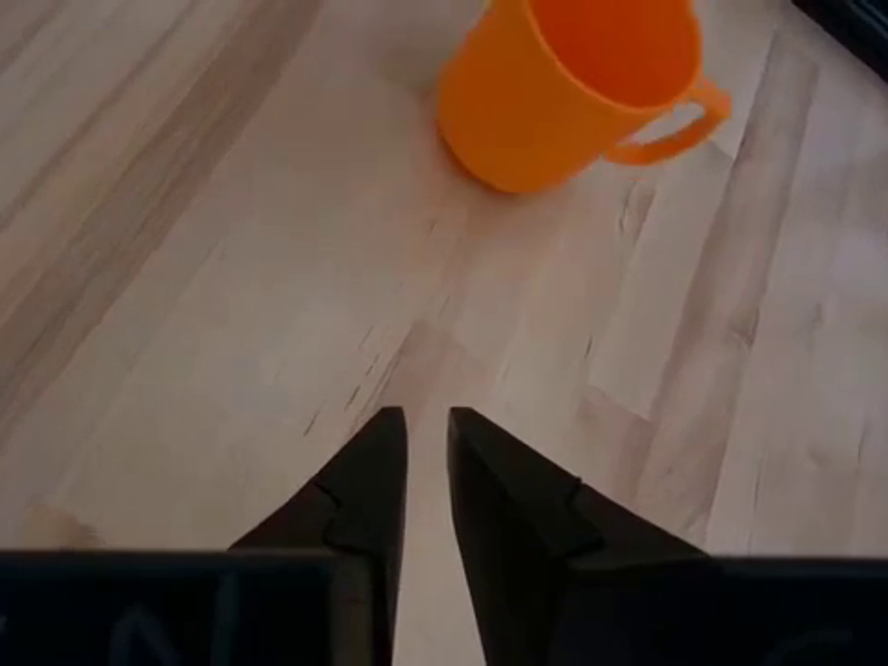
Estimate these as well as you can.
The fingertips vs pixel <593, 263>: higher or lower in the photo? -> lower
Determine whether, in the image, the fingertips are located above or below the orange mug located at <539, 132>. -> below
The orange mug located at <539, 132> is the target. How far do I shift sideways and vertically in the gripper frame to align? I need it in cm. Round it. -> right by 6 centimeters, up by 5 centimeters
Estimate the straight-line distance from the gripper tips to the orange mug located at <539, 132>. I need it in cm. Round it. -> ~19 centimeters
